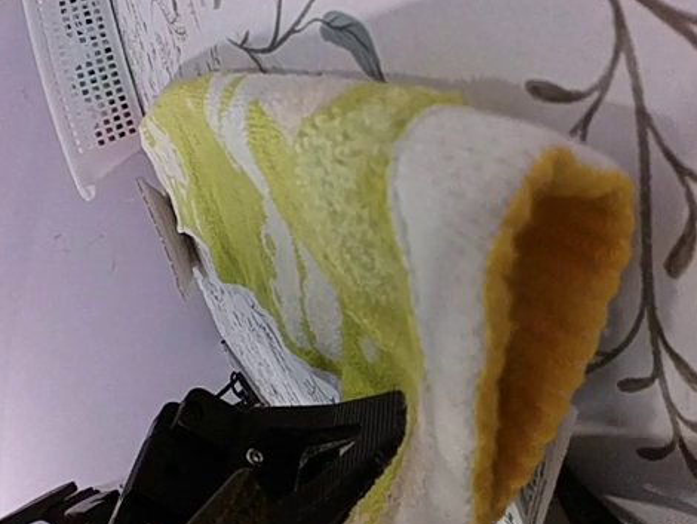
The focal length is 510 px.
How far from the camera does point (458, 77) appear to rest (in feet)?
0.230

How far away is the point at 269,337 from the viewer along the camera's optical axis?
345 mm

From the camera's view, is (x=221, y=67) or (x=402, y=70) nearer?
(x=402, y=70)

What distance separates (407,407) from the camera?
0.402ft

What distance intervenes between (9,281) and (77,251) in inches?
5.32

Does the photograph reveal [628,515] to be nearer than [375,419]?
Yes

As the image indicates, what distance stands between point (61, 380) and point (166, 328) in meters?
0.222

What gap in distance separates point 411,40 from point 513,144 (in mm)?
37

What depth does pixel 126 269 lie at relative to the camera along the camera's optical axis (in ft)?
2.683

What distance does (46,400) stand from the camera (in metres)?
0.785

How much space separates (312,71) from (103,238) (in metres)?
0.793

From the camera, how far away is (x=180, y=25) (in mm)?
222

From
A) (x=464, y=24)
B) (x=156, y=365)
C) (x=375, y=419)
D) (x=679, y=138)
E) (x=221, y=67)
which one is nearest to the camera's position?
(x=679, y=138)

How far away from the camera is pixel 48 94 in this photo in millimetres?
480

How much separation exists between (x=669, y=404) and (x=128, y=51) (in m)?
0.613

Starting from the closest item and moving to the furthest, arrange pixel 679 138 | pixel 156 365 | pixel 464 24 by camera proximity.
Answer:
pixel 679 138, pixel 464 24, pixel 156 365

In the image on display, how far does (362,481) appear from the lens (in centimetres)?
12.2

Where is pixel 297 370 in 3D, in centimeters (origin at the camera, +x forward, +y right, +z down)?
(29.5, -3.1, 6.4)

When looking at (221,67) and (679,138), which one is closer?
(679,138)

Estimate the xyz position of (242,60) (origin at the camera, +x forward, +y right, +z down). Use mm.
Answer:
(156, -36, -66)

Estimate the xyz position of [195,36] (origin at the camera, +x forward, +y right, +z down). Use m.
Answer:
(0.204, -0.070, -0.099)

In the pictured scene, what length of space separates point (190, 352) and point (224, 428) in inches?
30.16

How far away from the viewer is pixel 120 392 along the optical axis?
84.7 cm
